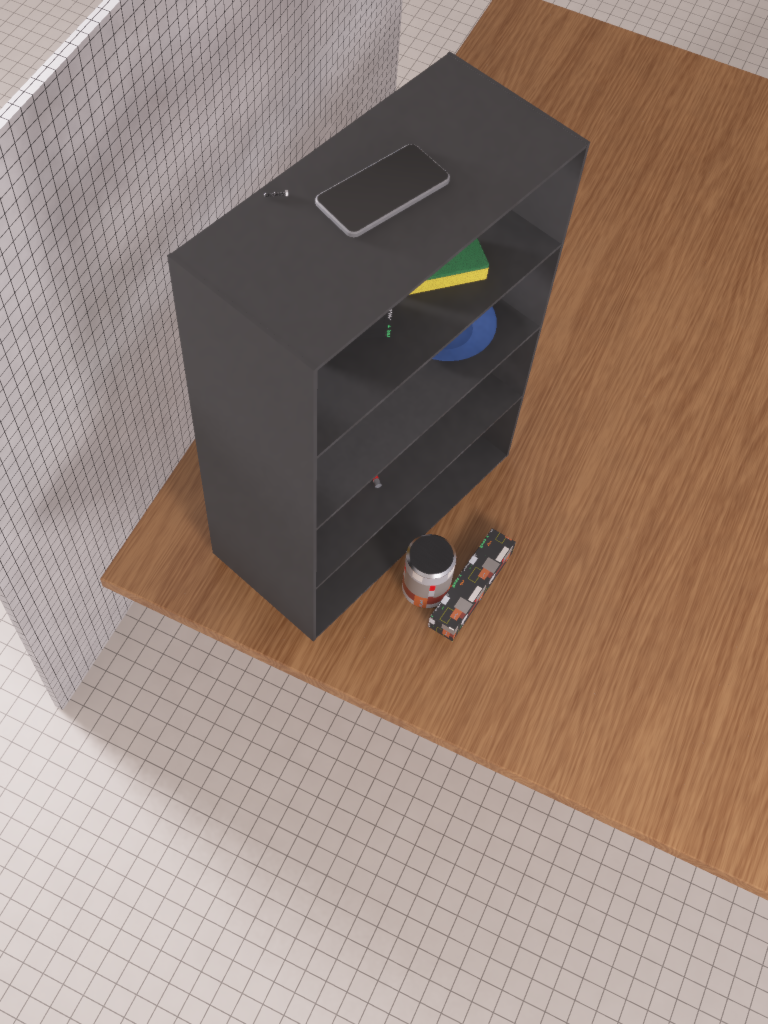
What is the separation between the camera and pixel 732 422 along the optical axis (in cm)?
205.9

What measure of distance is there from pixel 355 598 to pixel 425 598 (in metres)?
0.11

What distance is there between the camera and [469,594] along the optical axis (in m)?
1.82

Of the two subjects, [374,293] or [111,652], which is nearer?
[374,293]

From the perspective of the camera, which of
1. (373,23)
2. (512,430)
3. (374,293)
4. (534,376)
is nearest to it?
(374,293)

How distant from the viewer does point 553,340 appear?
83.76 inches

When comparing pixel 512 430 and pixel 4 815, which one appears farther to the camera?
pixel 4 815

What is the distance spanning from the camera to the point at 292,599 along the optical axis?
1.75m

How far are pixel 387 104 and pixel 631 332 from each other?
0.86m

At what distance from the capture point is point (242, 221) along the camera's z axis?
1323 mm

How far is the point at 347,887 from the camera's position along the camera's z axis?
8.016ft

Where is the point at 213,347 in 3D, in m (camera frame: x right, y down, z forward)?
(-0.193, -0.187, 1.365)

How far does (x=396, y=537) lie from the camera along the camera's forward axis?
1.91 meters

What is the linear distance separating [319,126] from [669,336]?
94.9 cm

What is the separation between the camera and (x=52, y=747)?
100.66 inches

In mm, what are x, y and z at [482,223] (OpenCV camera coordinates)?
(110, -321, 1339)

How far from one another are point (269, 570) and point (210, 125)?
33.70 inches
